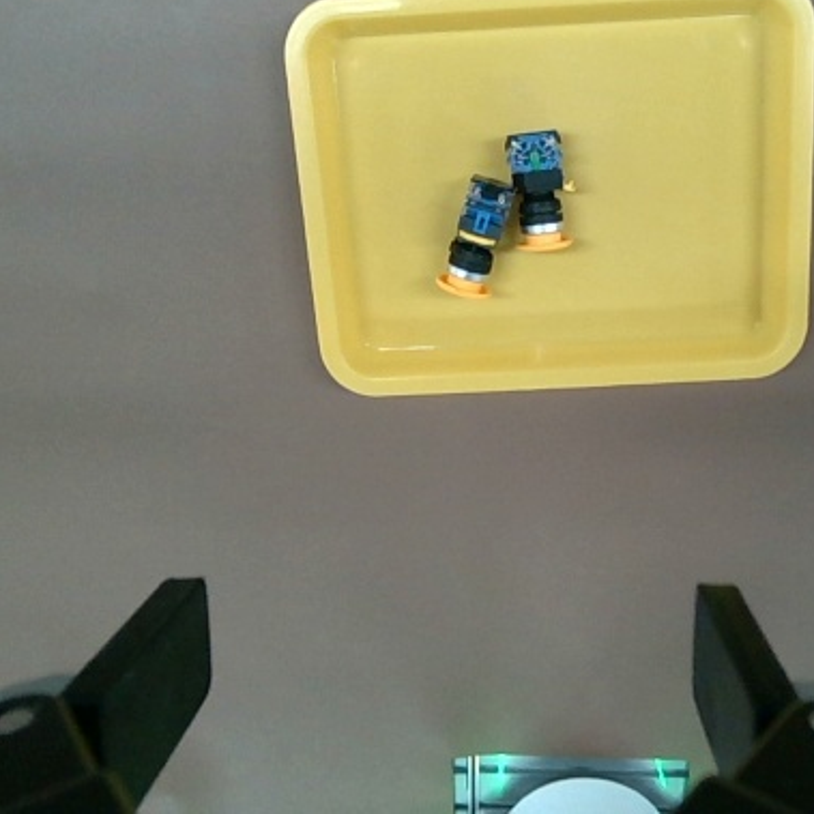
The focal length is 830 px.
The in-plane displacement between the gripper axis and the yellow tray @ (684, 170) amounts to 13 cm to the right and 10 cm up.
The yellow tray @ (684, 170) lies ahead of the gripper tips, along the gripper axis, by 42 cm.
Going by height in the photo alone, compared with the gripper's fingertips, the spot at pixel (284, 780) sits lower.
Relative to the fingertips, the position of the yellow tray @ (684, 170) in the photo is higher.
